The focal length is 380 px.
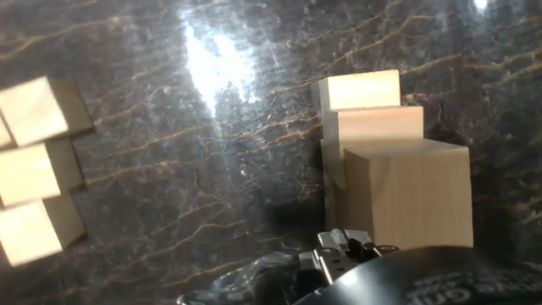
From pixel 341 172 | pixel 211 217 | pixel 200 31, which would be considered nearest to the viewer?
pixel 341 172

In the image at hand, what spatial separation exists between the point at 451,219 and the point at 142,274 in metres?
0.314

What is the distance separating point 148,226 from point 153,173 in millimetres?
56

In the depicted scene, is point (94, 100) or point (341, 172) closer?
point (341, 172)

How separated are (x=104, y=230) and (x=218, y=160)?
0.454 ft

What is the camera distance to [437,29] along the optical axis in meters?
0.379

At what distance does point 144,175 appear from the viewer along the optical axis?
0.389 m

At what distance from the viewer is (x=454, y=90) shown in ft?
1.272

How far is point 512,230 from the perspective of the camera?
1.344 ft

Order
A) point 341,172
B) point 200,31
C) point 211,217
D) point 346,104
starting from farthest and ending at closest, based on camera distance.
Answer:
point 211,217 > point 200,31 > point 346,104 > point 341,172

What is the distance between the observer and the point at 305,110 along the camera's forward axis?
1.269ft

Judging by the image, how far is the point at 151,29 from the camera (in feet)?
1.215

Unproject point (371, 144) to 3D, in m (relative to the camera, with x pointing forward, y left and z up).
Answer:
(0.273, -0.067, 0.008)

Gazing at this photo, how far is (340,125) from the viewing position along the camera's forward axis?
0.889 feet

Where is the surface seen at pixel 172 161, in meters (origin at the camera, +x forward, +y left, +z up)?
(0.389, 0.106, -0.006)

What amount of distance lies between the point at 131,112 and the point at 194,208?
115mm

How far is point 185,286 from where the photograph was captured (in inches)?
16.02

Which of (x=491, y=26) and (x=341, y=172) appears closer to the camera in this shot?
(x=341, y=172)

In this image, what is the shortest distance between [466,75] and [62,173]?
399 millimetres

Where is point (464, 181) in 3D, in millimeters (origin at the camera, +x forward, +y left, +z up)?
(221, -108, -15)

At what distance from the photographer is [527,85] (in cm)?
38.9

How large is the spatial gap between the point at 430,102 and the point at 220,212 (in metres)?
0.241

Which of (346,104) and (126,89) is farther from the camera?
(126,89)
